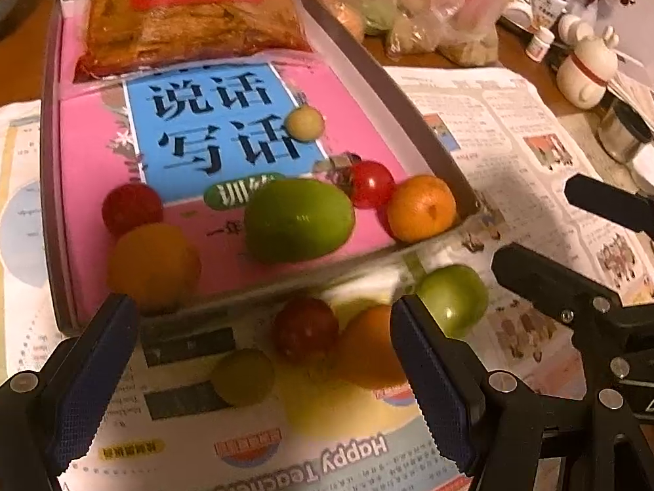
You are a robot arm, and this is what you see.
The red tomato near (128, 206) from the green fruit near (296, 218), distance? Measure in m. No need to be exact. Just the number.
0.08

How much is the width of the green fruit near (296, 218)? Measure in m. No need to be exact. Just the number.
0.05

